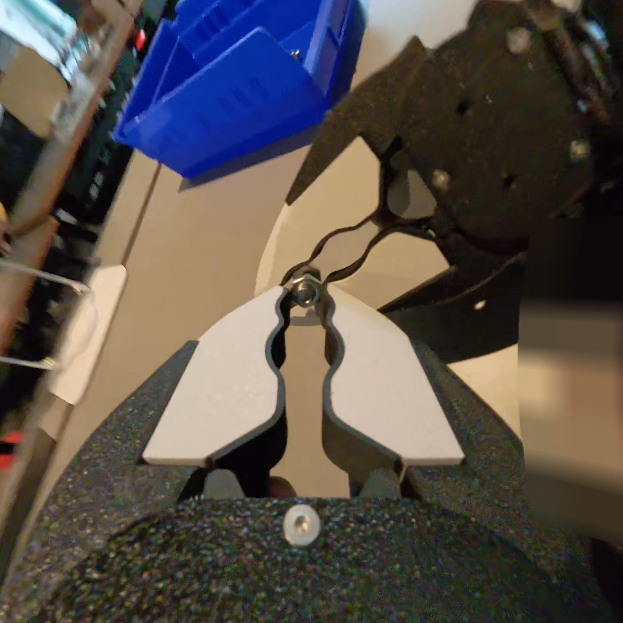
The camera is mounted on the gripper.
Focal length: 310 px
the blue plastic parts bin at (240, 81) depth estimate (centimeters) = 29.3
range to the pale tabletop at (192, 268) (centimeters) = 38.8
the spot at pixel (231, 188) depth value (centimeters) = 39.6
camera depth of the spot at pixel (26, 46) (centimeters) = 142.5
